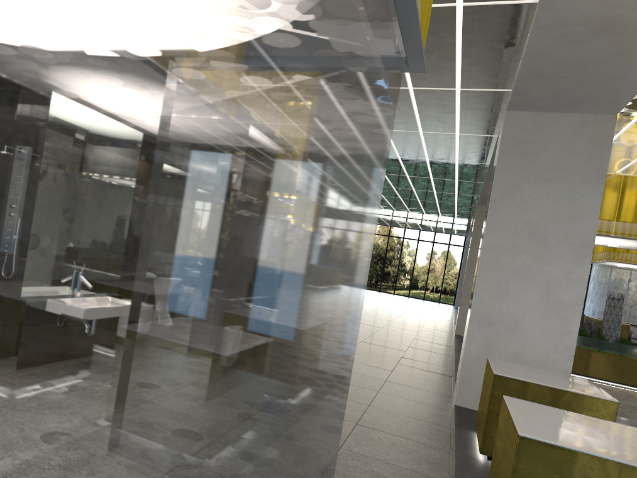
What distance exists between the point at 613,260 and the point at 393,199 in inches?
384

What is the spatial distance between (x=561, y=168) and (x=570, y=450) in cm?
690

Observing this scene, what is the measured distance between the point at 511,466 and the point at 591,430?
3.33 ft

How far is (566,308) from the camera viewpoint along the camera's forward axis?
10.3m

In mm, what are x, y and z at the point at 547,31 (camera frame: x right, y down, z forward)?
(2664, -2485, 7324)

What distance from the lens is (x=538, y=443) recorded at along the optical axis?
15.0 feet

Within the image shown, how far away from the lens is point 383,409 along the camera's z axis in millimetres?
9075

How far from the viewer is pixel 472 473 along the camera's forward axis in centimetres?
695

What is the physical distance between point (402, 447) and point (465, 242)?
42936mm

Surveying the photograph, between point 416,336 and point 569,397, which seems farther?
point 416,336

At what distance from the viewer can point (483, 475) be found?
7003mm

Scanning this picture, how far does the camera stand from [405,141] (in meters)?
16.4

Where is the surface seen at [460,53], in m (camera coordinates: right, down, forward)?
(2.29, -3.07, 9.79)

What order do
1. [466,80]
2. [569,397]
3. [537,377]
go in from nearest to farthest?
[569,397] < [537,377] < [466,80]

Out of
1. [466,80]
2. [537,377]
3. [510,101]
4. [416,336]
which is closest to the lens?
[537,377]

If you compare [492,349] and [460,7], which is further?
[492,349]

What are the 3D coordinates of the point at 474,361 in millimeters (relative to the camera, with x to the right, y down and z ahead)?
(2700, 2209, 10523)

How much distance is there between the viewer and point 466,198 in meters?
26.5

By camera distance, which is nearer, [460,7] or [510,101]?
[460,7]

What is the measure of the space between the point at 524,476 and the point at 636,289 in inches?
1356

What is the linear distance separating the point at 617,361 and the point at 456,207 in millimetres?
14269

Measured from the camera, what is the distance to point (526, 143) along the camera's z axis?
34.8 ft

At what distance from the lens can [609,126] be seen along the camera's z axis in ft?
34.0
